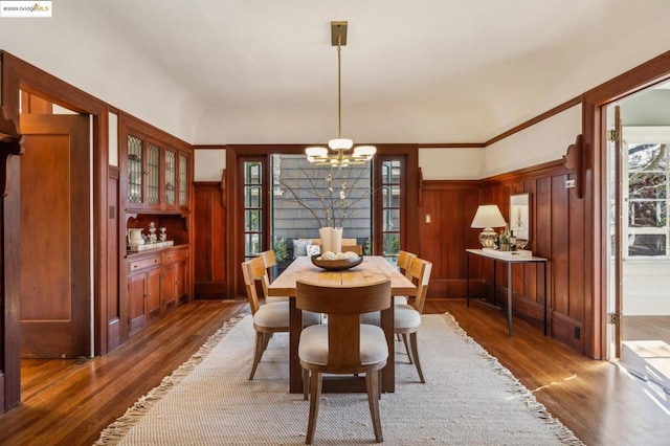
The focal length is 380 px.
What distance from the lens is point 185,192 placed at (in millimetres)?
5414

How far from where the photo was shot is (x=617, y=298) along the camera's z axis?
325cm

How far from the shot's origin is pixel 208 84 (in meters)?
4.62

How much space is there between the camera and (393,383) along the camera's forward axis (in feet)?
8.52

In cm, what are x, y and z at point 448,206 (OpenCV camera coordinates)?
(170, -24, 565)

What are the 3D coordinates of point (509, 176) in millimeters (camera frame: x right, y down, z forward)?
(2218, -593, 4809)

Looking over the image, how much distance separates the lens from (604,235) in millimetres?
3232

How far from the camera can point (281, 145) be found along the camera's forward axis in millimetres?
5629

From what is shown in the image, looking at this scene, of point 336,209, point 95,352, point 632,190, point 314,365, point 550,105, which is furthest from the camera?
point 336,209

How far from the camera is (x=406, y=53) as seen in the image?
12.3 feet

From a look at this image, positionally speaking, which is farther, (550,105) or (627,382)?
(550,105)

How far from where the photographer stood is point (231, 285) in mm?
5629

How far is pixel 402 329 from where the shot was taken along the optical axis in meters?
2.68

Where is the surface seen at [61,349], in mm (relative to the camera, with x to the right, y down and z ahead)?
(-2345, 1081, 3236)

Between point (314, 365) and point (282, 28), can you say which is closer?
point (314, 365)

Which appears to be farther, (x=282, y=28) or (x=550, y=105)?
(x=550, y=105)

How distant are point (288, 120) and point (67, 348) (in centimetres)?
387

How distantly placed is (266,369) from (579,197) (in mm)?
3105

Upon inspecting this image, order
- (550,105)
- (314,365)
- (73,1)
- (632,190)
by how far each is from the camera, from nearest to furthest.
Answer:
(314,365), (73,1), (550,105), (632,190)

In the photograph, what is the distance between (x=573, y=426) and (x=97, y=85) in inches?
172

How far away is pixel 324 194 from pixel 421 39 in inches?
216

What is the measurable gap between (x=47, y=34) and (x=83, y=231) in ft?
5.01

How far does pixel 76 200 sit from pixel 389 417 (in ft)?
9.96
